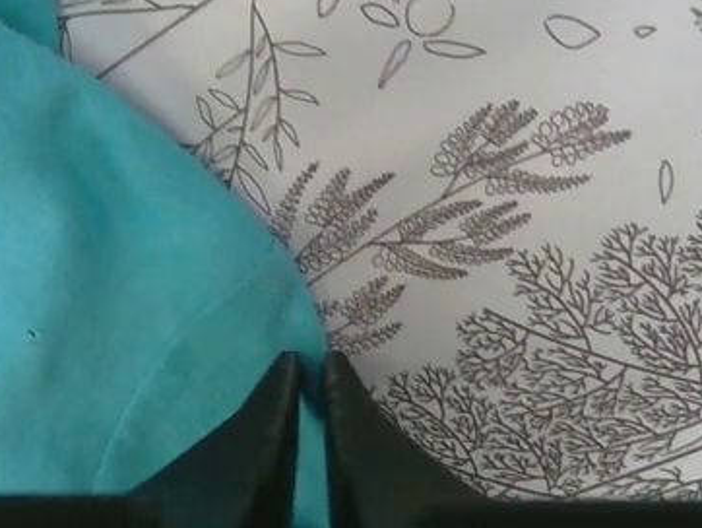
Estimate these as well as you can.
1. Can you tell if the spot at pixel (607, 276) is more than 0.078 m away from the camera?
yes
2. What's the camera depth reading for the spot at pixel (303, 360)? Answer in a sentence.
Looking through the camera, the spot at pixel (303, 360) is about 0.149 m away.
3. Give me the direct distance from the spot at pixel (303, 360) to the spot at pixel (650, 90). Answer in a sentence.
The 3D distance between the spot at pixel (303, 360) and the spot at pixel (650, 90) comes to 0.079 m.
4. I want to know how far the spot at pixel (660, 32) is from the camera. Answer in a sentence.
From the lens, the spot at pixel (660, 32) is about 0.130 m away.
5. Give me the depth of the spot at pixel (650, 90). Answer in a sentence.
Relative to the camera, the spot at pixel (650, 90) sits at a depth of 0.133 m.
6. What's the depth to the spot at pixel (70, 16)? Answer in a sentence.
The spot at pixel (70, 16) is at a depth of 0.136 m.
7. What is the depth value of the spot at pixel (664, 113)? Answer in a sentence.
From the lens, the spot at pixel (664, 113) is about 0.134 m away.
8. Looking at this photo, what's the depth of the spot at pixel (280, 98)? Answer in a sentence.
The spot at pixel (280, 98) is at a depth of 0.138 m.
